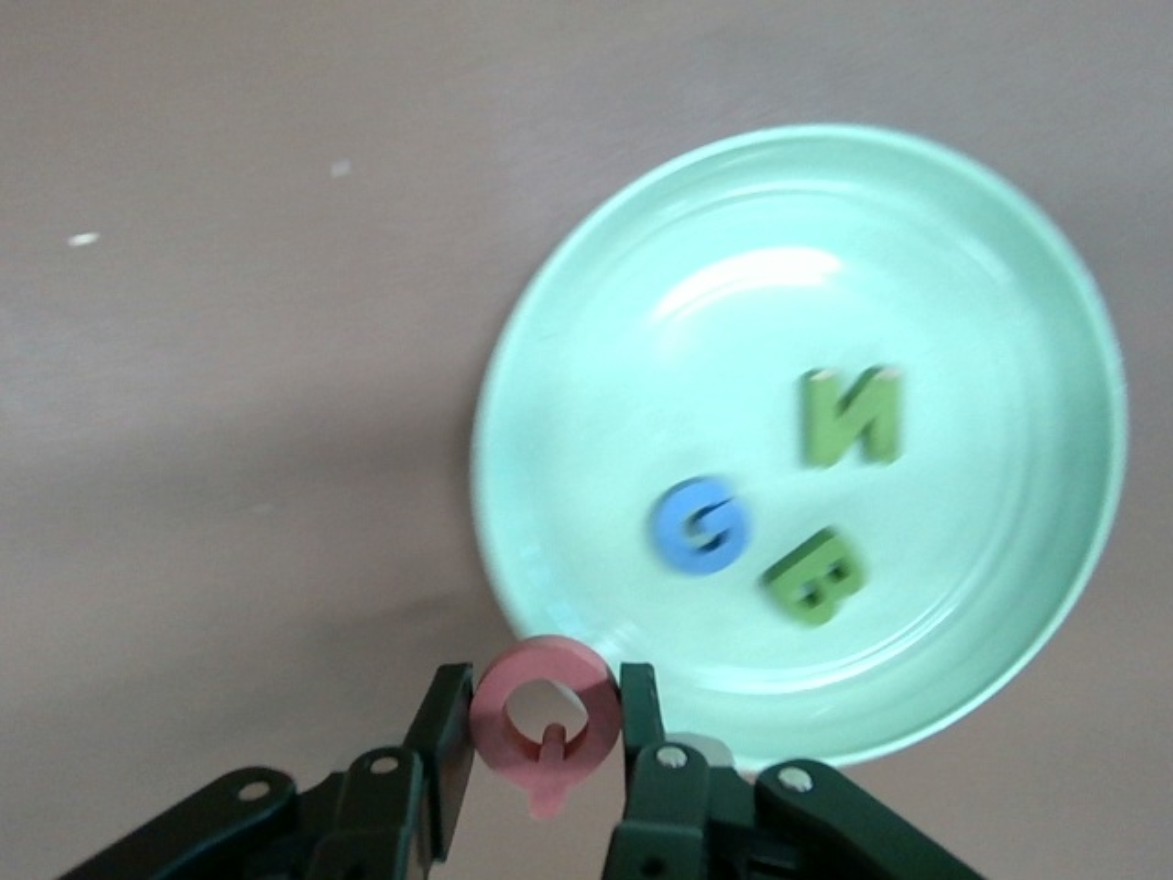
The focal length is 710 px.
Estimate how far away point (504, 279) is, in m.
0.22
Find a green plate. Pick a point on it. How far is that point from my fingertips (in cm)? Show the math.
Where the fingertips would meet: at (543, 701), depth ≈ 16.4 cm
Green plate: at (825, 321), depth ≈ 22.6 cm
Forward = object depth − fingertip depth = 22.6 − 16.4 = 6.2 cm
Right of the fingertips ≈ 8.6 cm
Down from the fingertips ≈ -9.8 cm
Total distance = √(forward² + right² + down²) = √(6.2² + 8.6² + (-9.8)²) = 14.4 cm
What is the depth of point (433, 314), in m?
0.22
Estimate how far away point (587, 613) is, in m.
0.23
